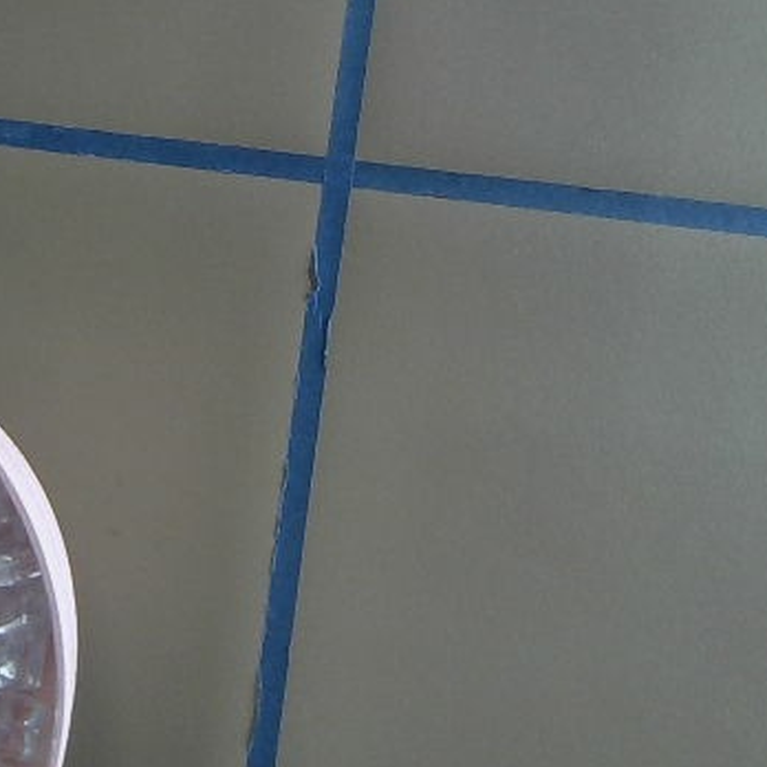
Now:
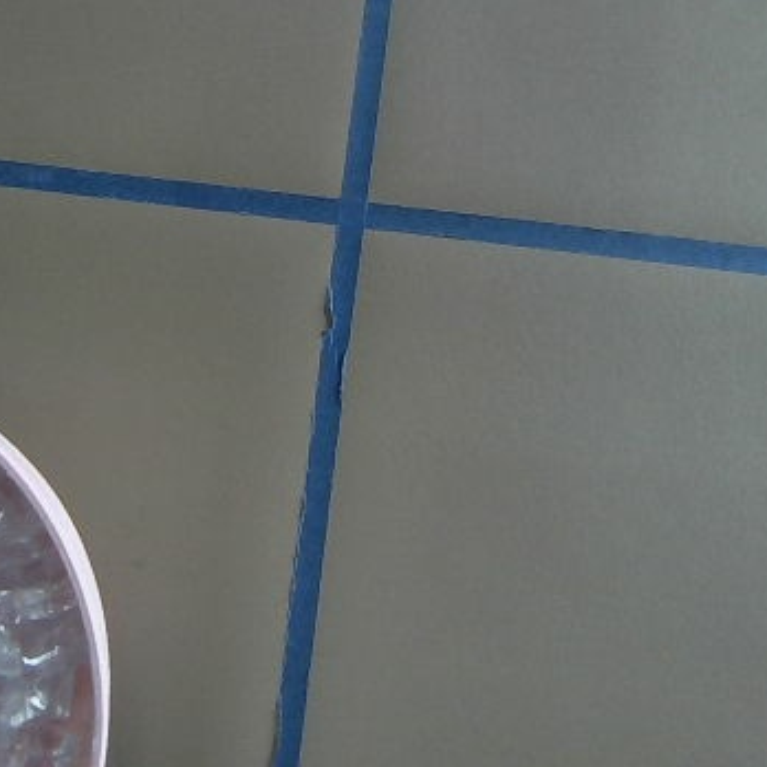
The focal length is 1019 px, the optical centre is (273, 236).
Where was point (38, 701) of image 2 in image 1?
[7, 671]
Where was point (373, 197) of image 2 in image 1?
[360, 155]
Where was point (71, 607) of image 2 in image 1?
[38, 574]
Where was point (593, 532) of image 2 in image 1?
[586, 503]
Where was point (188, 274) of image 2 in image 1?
[168, 234]
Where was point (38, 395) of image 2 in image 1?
[13, 358]
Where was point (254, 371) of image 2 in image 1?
[236, 334]
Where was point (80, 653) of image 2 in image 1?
[47, 621]
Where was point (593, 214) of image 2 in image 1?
[590, 174]
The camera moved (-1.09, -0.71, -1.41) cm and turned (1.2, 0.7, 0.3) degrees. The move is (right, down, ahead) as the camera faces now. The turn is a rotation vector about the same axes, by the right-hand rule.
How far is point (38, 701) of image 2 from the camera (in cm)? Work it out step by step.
In image 1: (7, 671)
Lens distortion: small
With the camera's turn undone = (7, 671) rotated by (-1.2, -0.7, -0.3) degrees = (-7, 699)
Shift in x = -7 − 38 = -45 px
Pixels from centre = -7 − 273 = -280 px
Depth = (focal length × move right − pixels from centre × move ahead) ÷ shift = (1019 × (-1.09) − (-280) × (-1.41)) ÷ (-45) = (-1110.71 − 394.8) ÷ (-45) = -1505.51 ÷ (-45) = 33.5 cm
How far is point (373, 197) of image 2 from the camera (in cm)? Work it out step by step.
In image 1: (360, 155)
Lens distortion: small
With the camera's turn undone = (360, 155) rotated by (-1.2, -0.7, -0.3) degrees = (347, 176)
Shift in x = 347 − 373 = -26 px
Pixels from centre = 347 − 273 = 74 px
Depth = (focal length × move right − pixels from centre × move ahead) ÷ shift = (1019 × (-1.09) − 74 × (-1.41)) ÷ (-26) = (-1110.71 − (-104.34)) ÷ (-26) = -1006.37 ÷ (-26) = 38.7 cm
